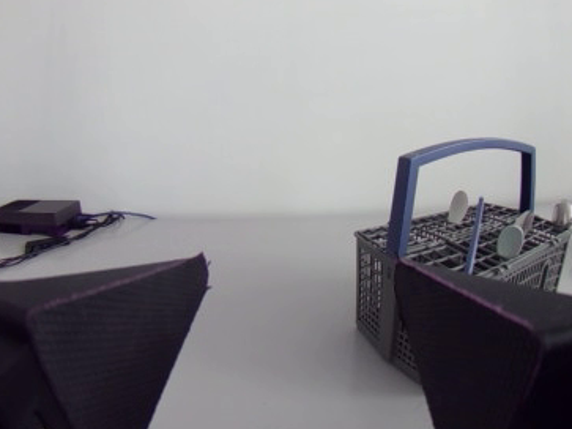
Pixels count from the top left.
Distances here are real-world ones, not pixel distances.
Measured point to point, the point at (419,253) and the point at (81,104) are 83 cm apart.
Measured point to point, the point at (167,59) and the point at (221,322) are 59 cm apart.
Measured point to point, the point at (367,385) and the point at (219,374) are 14 cm apart.
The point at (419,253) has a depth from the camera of 29 cm.
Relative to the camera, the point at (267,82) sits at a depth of 74 cm.
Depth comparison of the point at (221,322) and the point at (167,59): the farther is the point at (167,59).
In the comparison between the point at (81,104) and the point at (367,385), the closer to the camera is the point at (367,385).
